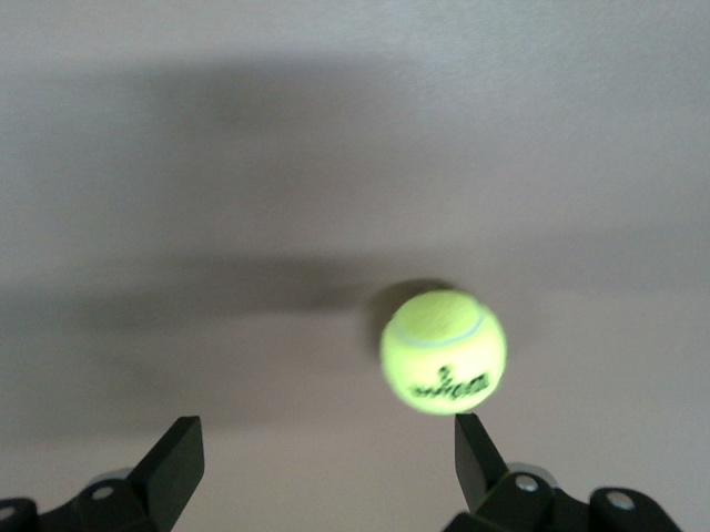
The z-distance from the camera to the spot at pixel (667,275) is 25.8 cm.
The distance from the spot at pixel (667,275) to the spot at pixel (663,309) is 2.5 cm.
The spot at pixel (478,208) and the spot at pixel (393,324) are 7.9 cm apart.
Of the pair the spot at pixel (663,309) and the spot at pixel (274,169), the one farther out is the spot at pixel (663,309).
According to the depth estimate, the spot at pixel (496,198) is 23.5 cm from the camera.
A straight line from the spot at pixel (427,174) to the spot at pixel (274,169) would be 8.1 cm long.
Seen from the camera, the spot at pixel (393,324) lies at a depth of 22.9 cm.
